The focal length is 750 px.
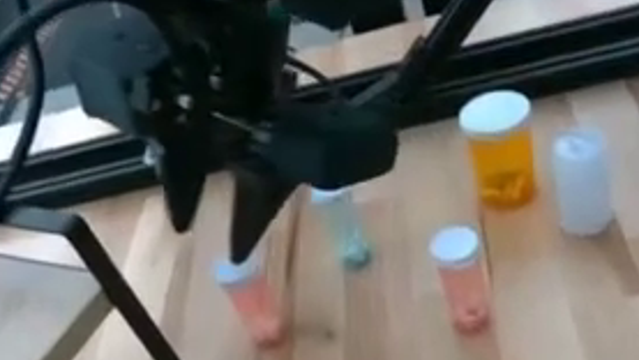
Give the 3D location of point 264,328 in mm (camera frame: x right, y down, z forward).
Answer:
(-34, 92, 456)

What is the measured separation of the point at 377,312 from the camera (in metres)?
0.45

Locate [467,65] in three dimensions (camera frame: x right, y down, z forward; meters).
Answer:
(0.119, -0.090, 0.608)

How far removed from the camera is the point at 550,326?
15.93 inches

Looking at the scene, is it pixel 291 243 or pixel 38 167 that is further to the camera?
pixel 38 167

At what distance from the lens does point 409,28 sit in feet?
2.36

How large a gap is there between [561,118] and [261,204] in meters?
0.27

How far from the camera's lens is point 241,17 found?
13.40 inches

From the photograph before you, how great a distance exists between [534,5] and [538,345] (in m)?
0.38

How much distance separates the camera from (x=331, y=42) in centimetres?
74.2

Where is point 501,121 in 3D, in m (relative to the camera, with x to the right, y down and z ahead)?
(0.113, -0.035, 0.463)

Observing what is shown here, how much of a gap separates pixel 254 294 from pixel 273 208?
71 millimetres

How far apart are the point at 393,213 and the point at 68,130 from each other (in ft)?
1.25

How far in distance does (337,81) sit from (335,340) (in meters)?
0.27

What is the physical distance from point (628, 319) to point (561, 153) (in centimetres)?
10.2

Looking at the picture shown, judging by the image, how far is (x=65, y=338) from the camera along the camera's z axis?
30.0 cm

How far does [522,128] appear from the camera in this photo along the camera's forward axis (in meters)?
0.46

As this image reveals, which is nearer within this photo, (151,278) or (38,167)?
(151,278)

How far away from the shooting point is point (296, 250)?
1.716 ft

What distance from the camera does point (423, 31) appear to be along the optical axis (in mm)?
709
